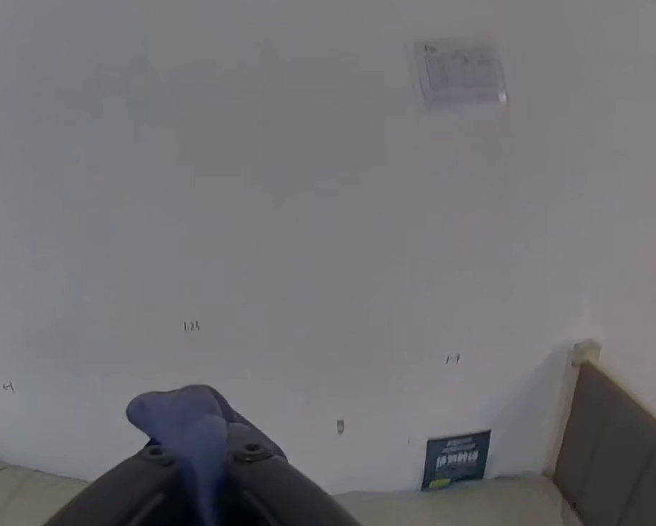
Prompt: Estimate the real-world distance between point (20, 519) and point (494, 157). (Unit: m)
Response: 1.419 metres.

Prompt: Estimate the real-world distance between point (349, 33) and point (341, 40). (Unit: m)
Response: 0.022 metres.

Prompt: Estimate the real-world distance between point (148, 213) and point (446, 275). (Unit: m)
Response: 0.698 metres.

